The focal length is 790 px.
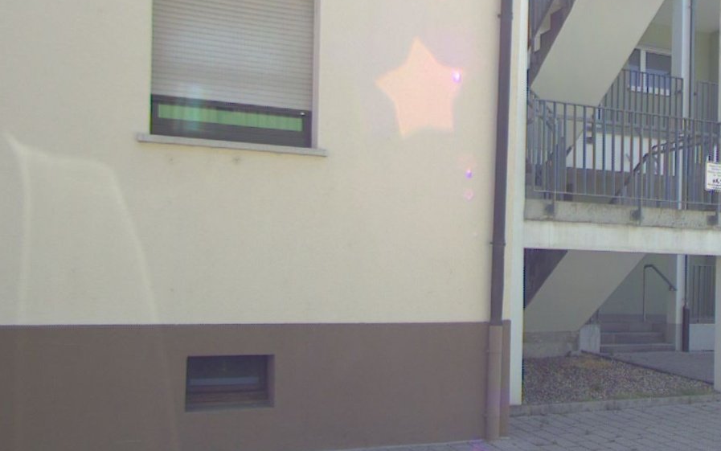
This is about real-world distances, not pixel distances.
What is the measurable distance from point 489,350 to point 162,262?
2665 mm

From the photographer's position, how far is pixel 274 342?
6.14 metres

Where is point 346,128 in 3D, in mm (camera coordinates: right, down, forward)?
(-86, -727, 6337)

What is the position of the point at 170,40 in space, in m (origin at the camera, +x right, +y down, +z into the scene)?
(-1.36, -1.29, 6.18)

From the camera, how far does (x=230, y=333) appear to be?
6.00 meters

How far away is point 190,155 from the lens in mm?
5997

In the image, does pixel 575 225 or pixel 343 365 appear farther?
pixel 575 225

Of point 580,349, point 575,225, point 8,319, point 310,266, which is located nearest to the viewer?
point 8,319

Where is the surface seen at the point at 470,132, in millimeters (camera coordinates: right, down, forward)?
(942, -757, 6694)

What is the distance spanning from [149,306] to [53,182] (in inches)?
40.1

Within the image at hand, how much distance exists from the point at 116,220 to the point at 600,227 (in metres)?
4.72

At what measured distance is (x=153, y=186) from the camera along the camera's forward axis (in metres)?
5.92

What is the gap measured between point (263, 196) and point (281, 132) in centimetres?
56

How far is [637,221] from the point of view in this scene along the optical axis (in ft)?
26.9

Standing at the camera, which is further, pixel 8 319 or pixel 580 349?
pixel 580 349

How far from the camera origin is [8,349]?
18.4 feet

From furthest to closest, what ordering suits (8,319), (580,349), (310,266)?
(580,349) > (310,266) > (8,319)

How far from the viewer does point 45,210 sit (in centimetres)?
573

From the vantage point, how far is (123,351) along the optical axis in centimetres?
581

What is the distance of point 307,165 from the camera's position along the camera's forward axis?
20.5ft

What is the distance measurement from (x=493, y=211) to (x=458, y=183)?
401 mm

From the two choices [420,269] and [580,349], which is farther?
[580,349]

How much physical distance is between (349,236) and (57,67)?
229 centimetres
